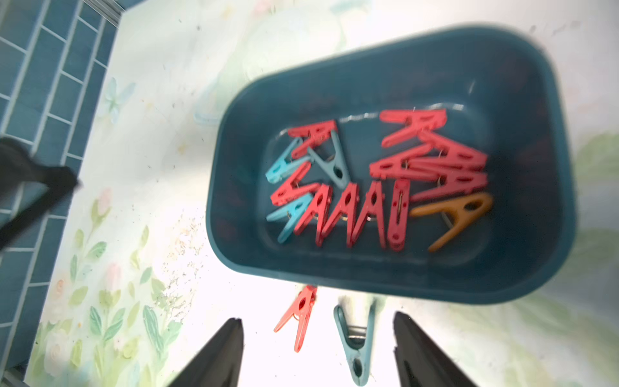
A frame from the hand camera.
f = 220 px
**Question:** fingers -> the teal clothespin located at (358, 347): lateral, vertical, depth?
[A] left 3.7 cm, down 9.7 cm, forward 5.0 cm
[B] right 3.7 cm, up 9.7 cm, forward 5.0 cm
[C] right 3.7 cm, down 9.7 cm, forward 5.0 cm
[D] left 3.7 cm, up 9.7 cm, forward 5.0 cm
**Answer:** C

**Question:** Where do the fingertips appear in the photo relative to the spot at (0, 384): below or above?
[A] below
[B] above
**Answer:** B

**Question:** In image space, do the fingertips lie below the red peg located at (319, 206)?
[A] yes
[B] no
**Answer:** A

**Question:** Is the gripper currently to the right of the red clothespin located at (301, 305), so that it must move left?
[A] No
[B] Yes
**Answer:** B

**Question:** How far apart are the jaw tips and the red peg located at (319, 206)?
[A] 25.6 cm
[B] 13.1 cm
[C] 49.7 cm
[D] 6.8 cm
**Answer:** B

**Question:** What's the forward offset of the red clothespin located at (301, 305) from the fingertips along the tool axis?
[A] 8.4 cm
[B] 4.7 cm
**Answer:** A

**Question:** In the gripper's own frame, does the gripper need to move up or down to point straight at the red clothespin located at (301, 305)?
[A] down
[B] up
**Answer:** A

